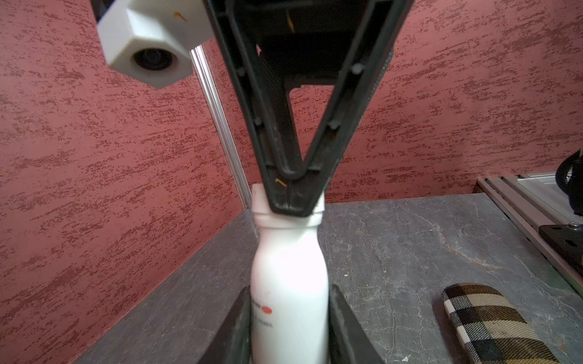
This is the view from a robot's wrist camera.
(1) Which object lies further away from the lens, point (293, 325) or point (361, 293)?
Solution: point (361, 293)
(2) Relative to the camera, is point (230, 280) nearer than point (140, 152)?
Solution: yes
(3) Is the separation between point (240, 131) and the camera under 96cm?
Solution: yes
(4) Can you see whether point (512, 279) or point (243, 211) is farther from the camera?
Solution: point (243, 211)
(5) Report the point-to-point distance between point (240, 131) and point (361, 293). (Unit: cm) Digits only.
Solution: 62.3
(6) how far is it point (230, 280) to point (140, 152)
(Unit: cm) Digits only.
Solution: 36.9
